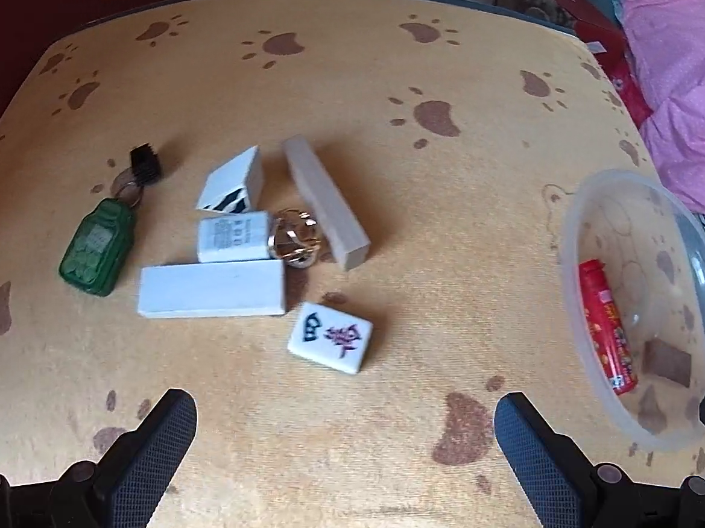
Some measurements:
Do you know how wide the small printed white box at <334, 339> is? Answer in inches. Leave out the unit.
1.6
Depth reading at the white block at <216, 287>? Answer in inches. Leave out the unit.
8.2
Could you estimate how far the small printed white box at <334, 339> is from the camera? Answer in inches. Leave out the unit.
7.8
